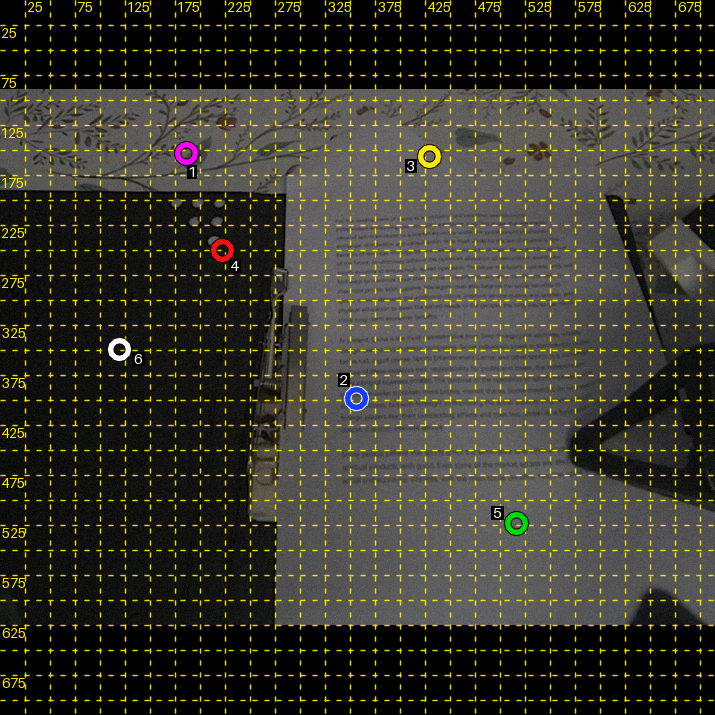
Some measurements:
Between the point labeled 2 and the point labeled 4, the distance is 12.9 cm.
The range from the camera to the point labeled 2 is 34.7 cm.
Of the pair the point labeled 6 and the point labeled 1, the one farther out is the point labeled 1.
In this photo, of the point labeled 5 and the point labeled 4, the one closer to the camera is the point labeled 5.
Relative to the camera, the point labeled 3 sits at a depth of 42.5 cm.
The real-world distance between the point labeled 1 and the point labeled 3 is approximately 17.6 cm.
